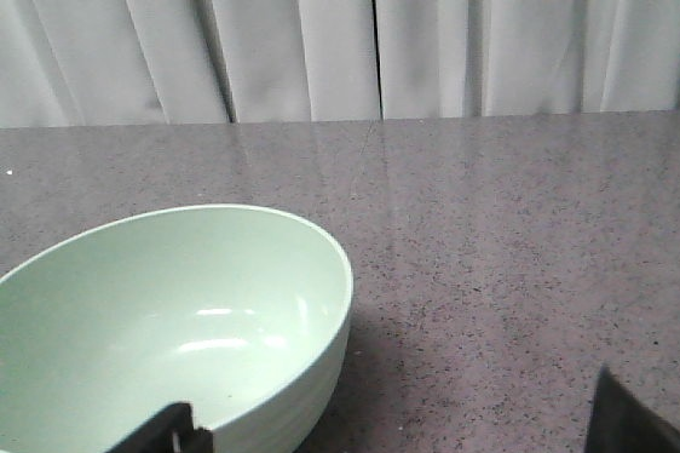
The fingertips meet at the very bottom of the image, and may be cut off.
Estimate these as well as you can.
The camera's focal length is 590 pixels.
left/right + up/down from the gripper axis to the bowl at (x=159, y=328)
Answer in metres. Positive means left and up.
(0.151, -0.097)
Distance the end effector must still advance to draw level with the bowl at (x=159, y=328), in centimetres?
25.4
